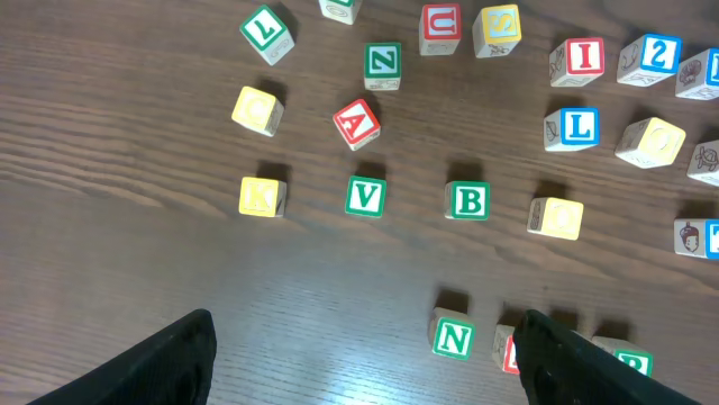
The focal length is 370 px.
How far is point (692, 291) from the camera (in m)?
0.313
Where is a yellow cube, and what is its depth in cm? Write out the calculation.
Pixel: (555, 213)
Opposite edges: (552, 235), (558, 200)
Size in pixels = √((558 - 552)² + (235 - 200)²) = 36 px
True size ≈ 2.9 cm
Depth = focal length × true size / size in pixels = 370 × 2.9 / 36 = 29.8 cm
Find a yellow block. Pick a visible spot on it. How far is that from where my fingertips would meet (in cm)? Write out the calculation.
Where the fingertips would meet: at (358, 332), depth ≈ 9.5 cm
Yellow block: at (261, 189), depth ≈ 29.6 cm
Ahead = object depth - fingertip depth = 29.6 - 9.5 = 20.1 cm
Right of the fingertips ≈ -8.1 cm
Down from the fingertips ≈ -4.4 cm
Distance = √(ahead² + right² + down²) = √(20.1² + (-8.1)² + (-4.4)²) = 22.1 cm
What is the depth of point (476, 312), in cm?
31.8
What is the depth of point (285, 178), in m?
0.326
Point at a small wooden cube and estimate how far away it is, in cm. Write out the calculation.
Pixel: (578, 55)
Opposite edges: (576, 38), (576, 86)
Size in pixels = 86 - 38 = 48 px
True size ≈ 3.8 cm
Depth = focal length × true size / size in pixels = 370 × 3.8 / 48 = 29.3 cm
